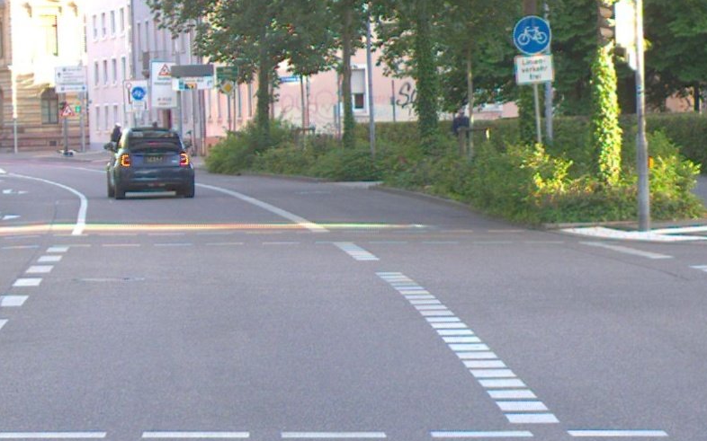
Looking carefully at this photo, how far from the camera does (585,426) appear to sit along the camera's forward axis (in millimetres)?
15804

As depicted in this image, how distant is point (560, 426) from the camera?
1575 cm

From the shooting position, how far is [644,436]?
15179 mm

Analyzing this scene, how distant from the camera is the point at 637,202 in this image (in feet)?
143

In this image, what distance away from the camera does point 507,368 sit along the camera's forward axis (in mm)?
19295

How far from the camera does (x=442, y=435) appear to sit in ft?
50.4
